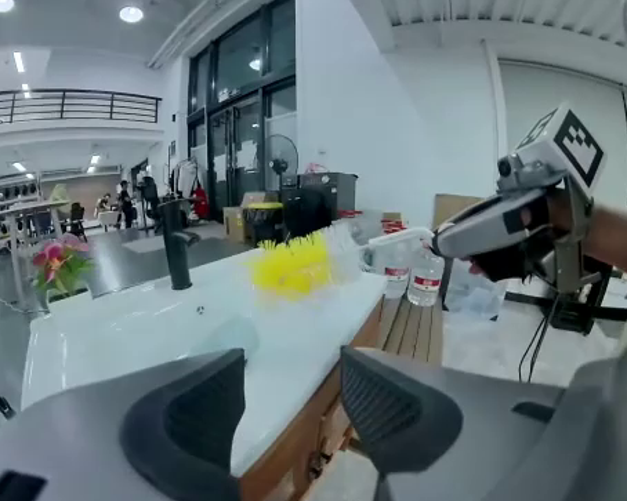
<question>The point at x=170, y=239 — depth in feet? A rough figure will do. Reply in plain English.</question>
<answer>About 1 ft.</answer>
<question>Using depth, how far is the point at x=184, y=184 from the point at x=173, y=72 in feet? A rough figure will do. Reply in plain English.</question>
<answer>Best guess: 10 ft.</answer>
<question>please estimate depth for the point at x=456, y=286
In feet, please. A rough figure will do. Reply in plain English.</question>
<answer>Depth: 6 ft.</answer>
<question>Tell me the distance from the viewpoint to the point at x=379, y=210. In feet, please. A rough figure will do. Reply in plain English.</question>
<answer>I'd estimate 8 ft.</answer>
